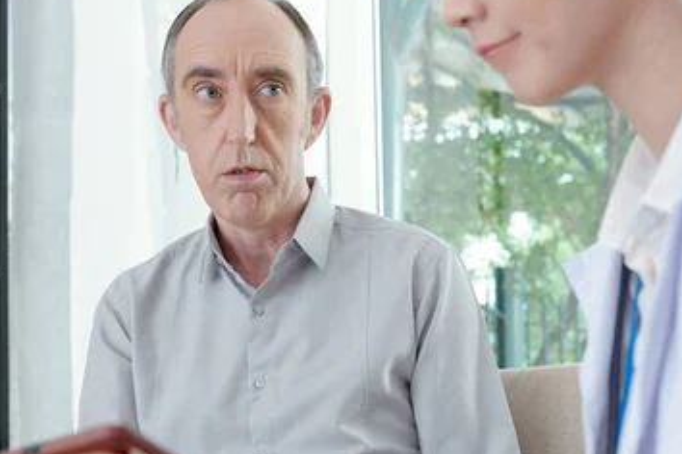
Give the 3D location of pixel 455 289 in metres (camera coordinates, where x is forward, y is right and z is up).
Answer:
(1.74, 0.15, -0.08)

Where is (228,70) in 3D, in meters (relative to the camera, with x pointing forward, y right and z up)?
(1.84, -0.16, 0.22)

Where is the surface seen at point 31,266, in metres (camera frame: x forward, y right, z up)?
(2.86, -0.68, -0.09)

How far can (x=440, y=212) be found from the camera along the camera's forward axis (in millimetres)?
2693

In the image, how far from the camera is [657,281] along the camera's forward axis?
73cm

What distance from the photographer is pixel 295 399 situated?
1.69 meters

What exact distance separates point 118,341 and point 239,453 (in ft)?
0.89

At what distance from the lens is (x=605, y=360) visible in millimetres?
860

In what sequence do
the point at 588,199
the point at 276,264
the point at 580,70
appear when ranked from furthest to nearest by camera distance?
the point at 588,199 → the point at 276,264 → the point at 580,70

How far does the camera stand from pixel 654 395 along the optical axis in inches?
29.1

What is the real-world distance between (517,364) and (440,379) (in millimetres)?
983

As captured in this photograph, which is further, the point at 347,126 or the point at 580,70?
the point at 347,126

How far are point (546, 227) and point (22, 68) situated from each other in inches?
48.6

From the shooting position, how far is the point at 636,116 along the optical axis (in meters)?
0.81

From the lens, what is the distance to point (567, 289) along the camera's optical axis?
8.50 feet

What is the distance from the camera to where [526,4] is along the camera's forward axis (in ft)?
2.53

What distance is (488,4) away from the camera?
79 centimetres

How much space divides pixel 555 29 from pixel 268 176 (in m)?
1.05

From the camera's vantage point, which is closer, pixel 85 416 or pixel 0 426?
pixel 85 416

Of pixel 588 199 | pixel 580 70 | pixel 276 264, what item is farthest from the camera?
pixel 588 199

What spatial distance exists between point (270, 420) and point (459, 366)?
25 centimetres

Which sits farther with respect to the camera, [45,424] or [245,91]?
[45,424]

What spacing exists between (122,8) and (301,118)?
113 centimetres
